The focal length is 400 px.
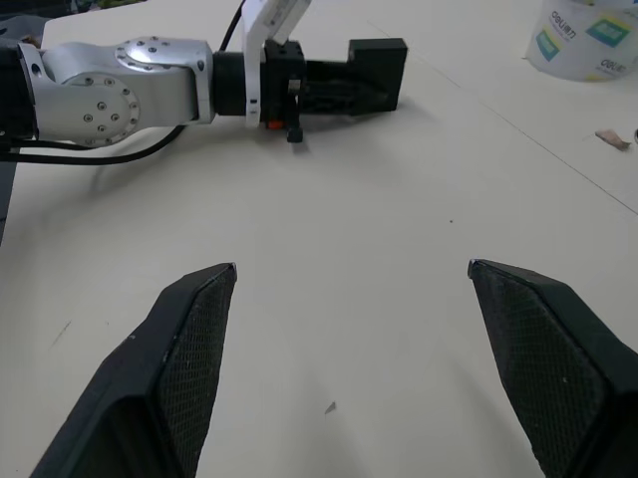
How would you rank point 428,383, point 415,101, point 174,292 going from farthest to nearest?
point 415,101, point 428,383, point 174,292

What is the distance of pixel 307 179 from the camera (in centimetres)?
29.8

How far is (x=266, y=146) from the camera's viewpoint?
1.063ft

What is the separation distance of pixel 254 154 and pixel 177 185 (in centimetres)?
6.5

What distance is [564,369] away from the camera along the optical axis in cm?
6.5

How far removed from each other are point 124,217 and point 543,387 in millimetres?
281

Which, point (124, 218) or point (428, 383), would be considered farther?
point (124, 218)

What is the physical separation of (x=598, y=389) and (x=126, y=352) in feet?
0.239

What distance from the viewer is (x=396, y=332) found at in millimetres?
209

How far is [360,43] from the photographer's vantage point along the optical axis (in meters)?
0.308

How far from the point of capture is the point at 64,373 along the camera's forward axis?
0.682 feet

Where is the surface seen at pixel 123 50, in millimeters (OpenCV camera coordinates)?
(-132, -131, 272)

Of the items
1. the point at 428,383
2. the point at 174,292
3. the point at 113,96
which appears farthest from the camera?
the point at 113,96

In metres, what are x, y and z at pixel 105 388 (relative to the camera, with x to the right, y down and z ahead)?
(-0.031, 0.022, 0.057)

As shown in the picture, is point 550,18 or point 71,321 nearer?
point 71,321

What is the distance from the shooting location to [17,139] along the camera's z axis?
0.264m

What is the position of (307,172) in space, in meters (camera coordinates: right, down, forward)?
(-0.004, -0.050, 0.302)

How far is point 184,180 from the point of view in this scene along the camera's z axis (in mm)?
304

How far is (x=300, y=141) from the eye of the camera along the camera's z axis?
0.308m

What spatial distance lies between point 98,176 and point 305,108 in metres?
0.176

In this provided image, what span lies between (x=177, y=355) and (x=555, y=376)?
0.065 meters

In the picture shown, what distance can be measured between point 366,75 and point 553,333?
290 millimetres

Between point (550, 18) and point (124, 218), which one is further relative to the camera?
point (550, 18)
